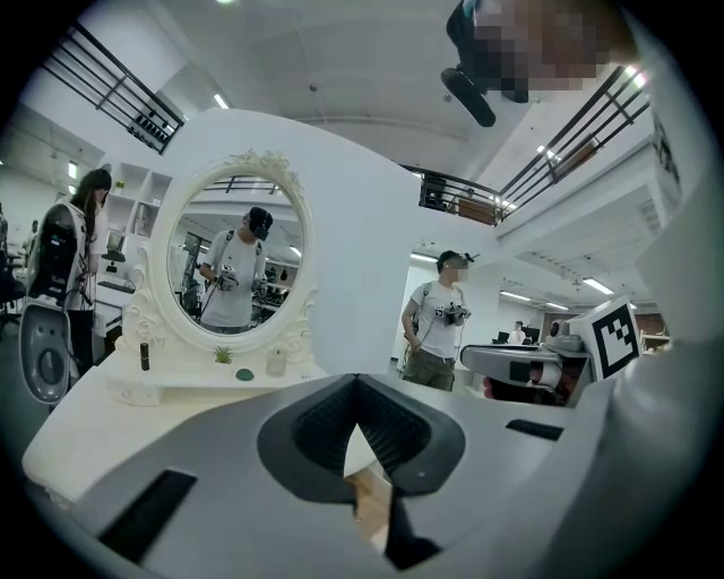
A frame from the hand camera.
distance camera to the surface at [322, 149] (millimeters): 1024
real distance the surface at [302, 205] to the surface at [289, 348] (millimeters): 536
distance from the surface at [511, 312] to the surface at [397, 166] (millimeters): 4986
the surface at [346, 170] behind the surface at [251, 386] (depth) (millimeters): 586
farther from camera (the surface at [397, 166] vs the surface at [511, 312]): surface at [511, 312]
